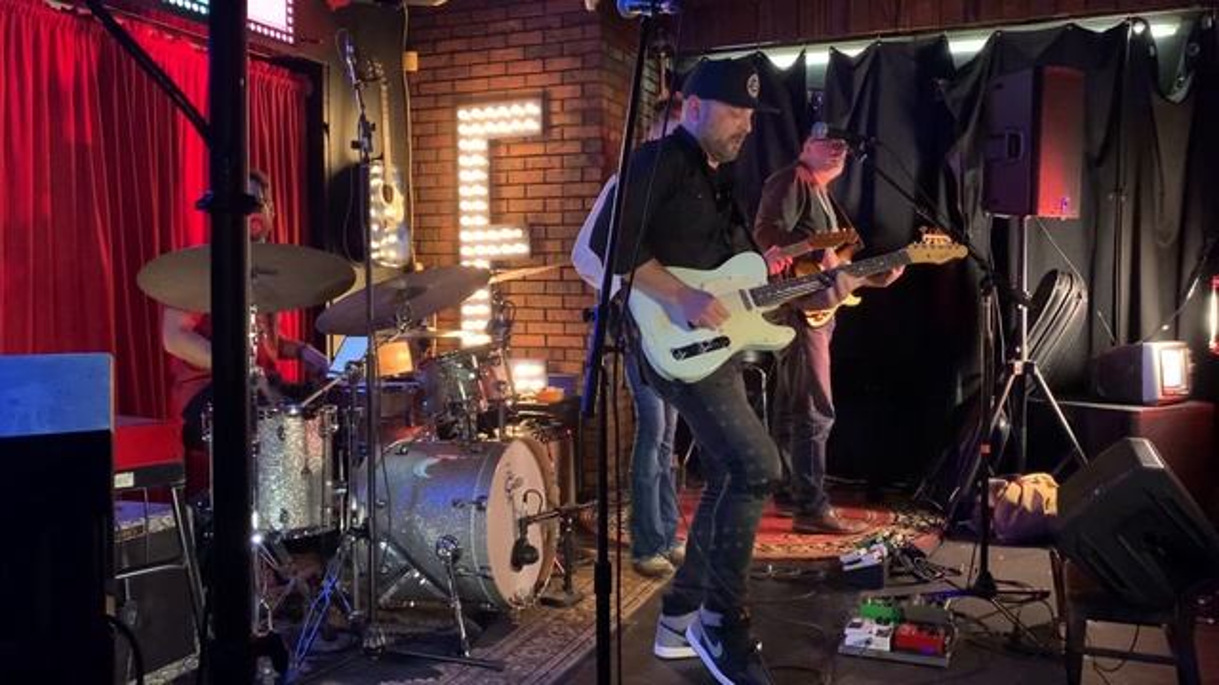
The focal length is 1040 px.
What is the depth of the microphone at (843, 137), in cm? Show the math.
Edge pixels: (811, 127), (875, 147)
True size parallel to the image plane ≈ 25.2 cm
Size in pixels = √((875 - 811)² + (147 - 127)²) = 67 px
Depth = focal length · true size / size in pixels = 1040 · 25.2 / 67 = 391.2 cm
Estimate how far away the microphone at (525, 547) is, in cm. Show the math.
Edge pixels: (524, 516), (524, 567)
True size parallel to the image plane ≈ 17.8 cm
Size in pixels = 567 - 516 = 51 px
Depth = focal length · true size / size in pixels = 1040 · 17.8 / 51 = 363.0 cm
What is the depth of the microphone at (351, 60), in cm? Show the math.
Edge pixels: (344, 31), (357, 88)
True size parallel to the image plane ≈ 20.5 cm
Size in pixels = √((357 - 344)² + (88 - 31)²) = 58 px
Depth = focal length · true size / size in pixels = 1040 · 20.5 / 58 = 367.6 cm
